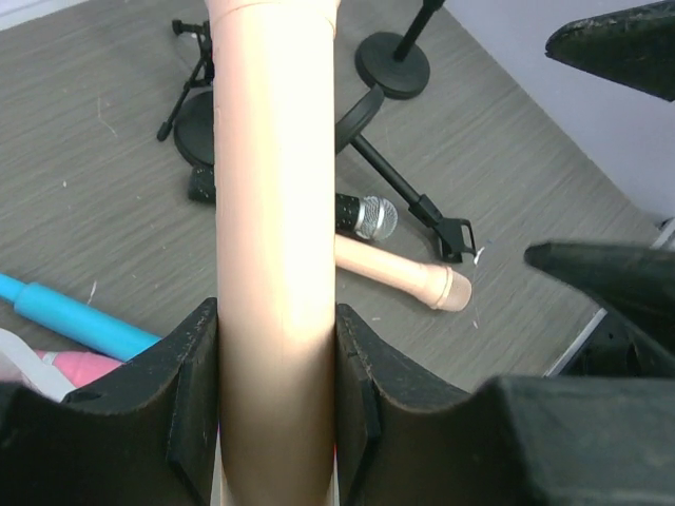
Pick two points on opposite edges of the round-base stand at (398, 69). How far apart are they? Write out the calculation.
Actual size ~ 10.7 cm
Endpoints: (360, 44), (425, 87)
Size in pixels = sqrt((425 - 360)**2 + (87 - 44)**2) = 78 px
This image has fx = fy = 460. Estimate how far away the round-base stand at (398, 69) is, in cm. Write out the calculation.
Depth = focal length * actual size / size in pixels = 460 * 10.7 / 78 = 63.1 cm
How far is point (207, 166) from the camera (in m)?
0.51
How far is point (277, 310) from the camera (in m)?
0.11
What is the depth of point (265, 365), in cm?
11.3
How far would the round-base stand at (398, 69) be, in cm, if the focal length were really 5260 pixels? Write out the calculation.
Depth = focal length * actual size / size in pixels = 5260 * 10.7 / 78 = 721.6 cm
